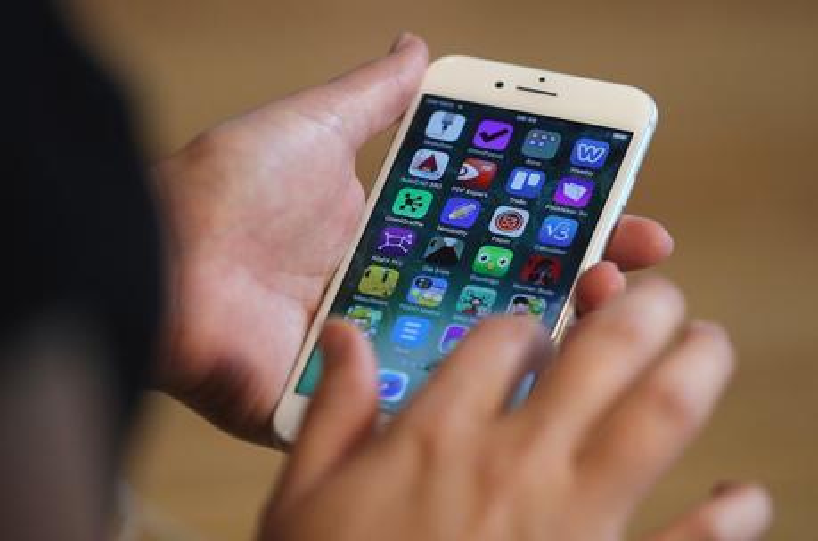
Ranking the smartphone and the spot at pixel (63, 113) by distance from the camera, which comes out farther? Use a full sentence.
As for the smartphone and the spot at pixel (63, 113), the farther away is the smartphone.

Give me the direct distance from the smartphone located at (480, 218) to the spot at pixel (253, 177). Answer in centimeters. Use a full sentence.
A straight line from the smartphone located at (480, 218) to the spot at pixel (253, 177) would be 6.4 cm long.

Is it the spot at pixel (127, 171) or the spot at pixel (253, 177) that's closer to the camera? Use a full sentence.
Between the spot at pixel (127, 171) and the spot at pixel (253, 177), the one more in the foreground is the spot at pixel (127, 171).

